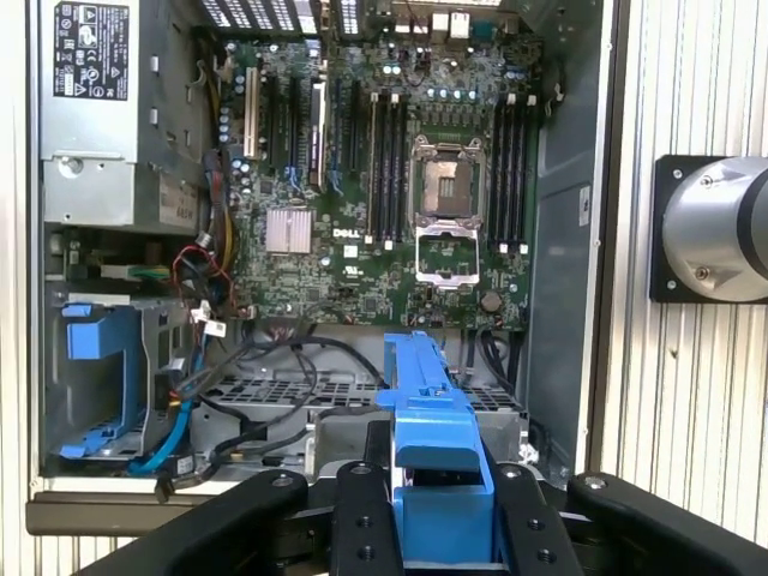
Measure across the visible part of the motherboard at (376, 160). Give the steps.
Actual span: about 29.7 cm
Endpoints: (370, 323), (382, 30)
Span in the image = sqrt((382 - 370)^2 + (323 - 30)^2) = 293 px
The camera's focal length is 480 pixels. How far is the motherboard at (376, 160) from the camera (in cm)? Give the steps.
Depth = focal length * actual span / span in the image = 480 * 29.7 / 293 = 48.7 cm
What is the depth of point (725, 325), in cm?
53.8
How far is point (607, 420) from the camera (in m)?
0.538
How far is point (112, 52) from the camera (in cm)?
32.7
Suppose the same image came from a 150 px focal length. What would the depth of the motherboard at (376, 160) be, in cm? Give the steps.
Depth = focal length * actual span / span in the image = 150 * 29.7 / 293 = 15.2 cm
